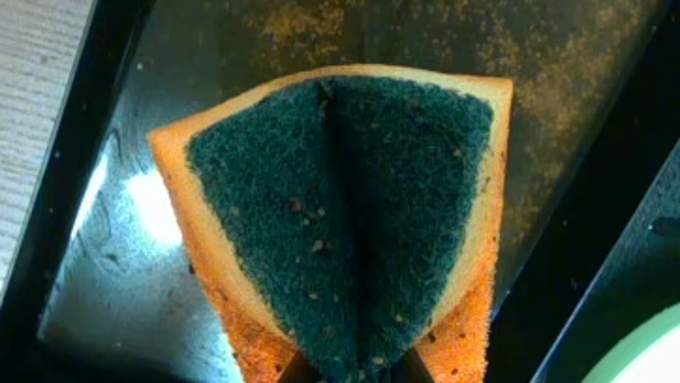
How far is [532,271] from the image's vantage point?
0.809 feet

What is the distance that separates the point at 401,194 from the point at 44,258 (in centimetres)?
17.8

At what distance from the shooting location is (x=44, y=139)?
22.3cm

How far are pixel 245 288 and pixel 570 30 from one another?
0.181 metres

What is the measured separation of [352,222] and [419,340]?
1.9cm

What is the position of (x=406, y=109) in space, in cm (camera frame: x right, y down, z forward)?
(1.0, -1.2, 9.0)

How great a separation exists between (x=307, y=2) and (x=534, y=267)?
137 mm

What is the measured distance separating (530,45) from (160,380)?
0.200 m

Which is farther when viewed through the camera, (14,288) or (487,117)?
(14,288)

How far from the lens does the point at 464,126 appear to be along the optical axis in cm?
8.9

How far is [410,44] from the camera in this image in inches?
8.54

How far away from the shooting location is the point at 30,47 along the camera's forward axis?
210mm

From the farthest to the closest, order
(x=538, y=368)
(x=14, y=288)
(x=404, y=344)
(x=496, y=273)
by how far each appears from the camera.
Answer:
(x=496, y=273)
(x=538, y=368)
(x=14, y=288)
(x=404, y=344)

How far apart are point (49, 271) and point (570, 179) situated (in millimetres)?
203

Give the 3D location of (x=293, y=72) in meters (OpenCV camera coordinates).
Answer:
(-0.016, -0.043, 0.217)

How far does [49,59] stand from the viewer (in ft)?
0.696

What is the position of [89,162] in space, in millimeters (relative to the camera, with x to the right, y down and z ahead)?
(-90, -11, 221)

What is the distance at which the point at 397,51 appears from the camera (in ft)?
0.713

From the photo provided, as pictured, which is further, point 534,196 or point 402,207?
point 534,196

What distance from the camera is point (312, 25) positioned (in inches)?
8.33

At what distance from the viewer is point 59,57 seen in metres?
0.212

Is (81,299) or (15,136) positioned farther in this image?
(81,299)

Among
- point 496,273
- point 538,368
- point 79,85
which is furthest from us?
point 496,273
